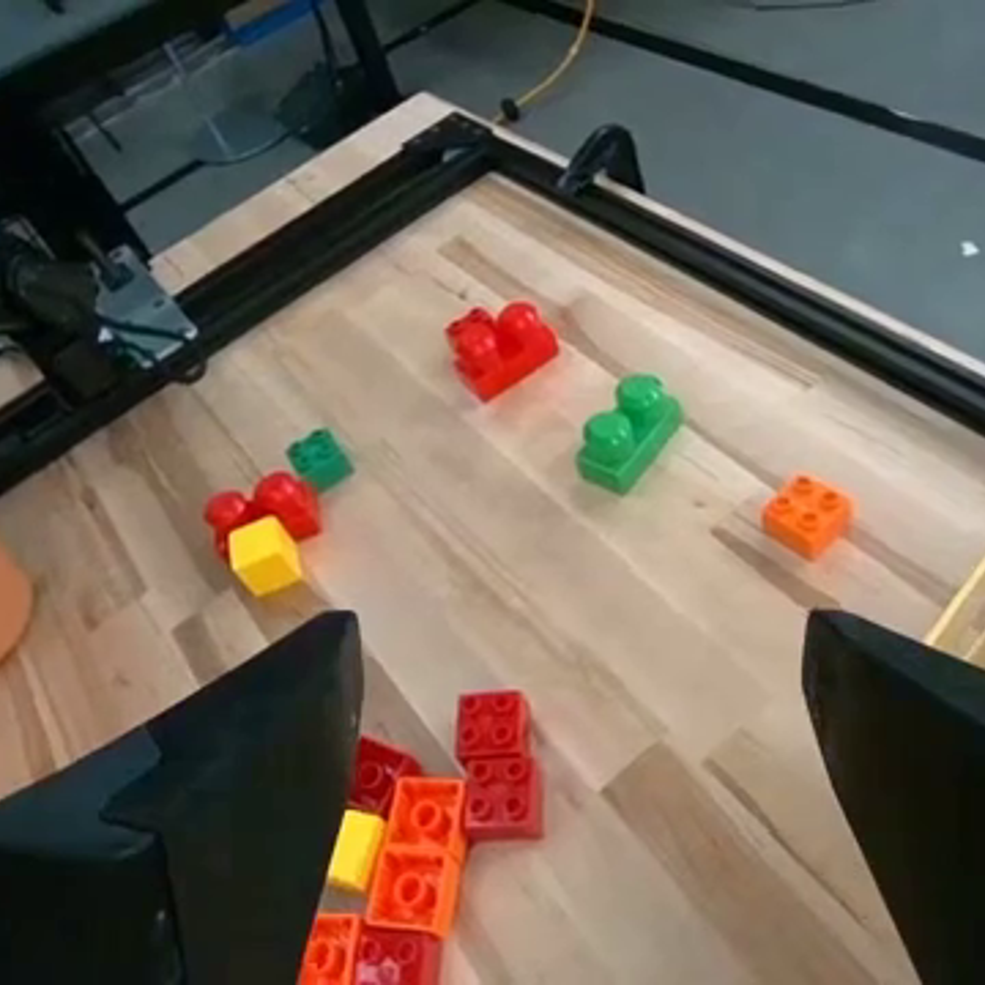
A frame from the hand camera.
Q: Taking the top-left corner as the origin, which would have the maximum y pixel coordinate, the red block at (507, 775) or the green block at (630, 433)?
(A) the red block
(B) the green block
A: A
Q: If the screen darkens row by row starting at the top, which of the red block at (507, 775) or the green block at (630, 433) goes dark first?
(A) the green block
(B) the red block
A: A
